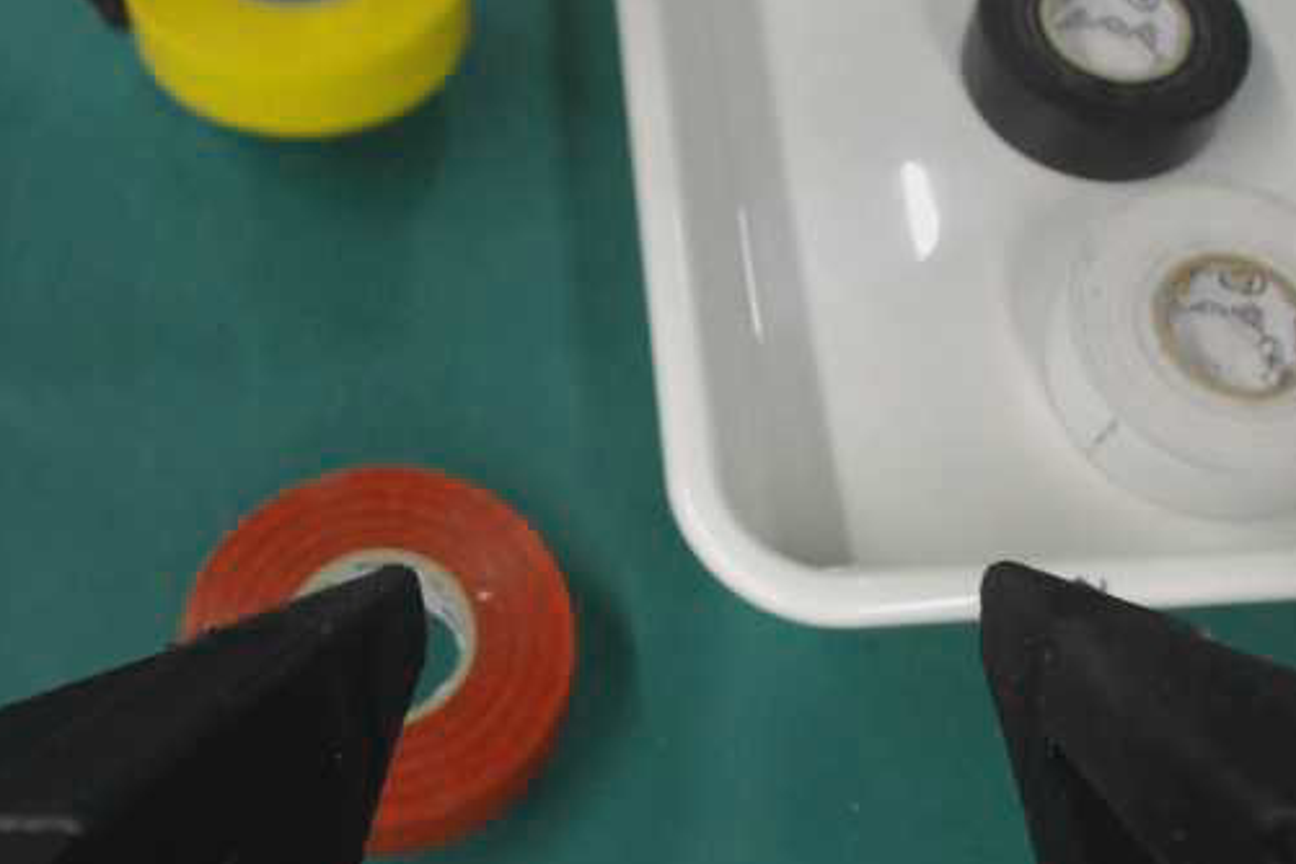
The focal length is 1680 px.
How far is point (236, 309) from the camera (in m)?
0.369
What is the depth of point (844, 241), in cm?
39.1
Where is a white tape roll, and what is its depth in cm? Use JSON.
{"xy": [1227, 360], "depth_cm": 36.9}
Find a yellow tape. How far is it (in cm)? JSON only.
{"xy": [296, 65], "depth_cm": 33.5}
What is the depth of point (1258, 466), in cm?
35.3
